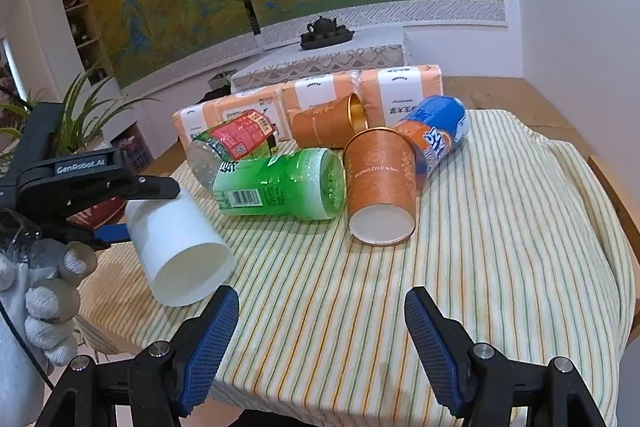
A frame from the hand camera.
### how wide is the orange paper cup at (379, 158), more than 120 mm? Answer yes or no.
No.

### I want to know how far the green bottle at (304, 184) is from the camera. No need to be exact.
Judging by eye, the green bottle at (304, 184) is 247 mm from the camera.

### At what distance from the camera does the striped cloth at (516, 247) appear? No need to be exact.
The distance from the camera to the striped cloth at (516, 247) comes out to 202 mm.

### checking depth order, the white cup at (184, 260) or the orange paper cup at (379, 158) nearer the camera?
In the comparison between the white cup at (184, 260) and the orange paper cup at (379, 158), the closer to the camera is the white cup.

